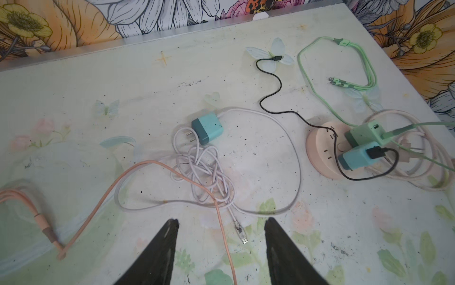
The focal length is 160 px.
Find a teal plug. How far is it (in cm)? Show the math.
Location: (207, 127)
Edge pixels: (196, 134), (219, 121)
Apparent size = sqrt((219 - 196)^2 + (134 - 121)^2) = 26 px
Physical size: about 4.6 cm
Depth = focal length * physical size / apparent size = 160 * 4.6 / 26 = 28.3 cm
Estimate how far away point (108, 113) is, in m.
0.288
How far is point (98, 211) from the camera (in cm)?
23.8
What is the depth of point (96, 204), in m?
0.241
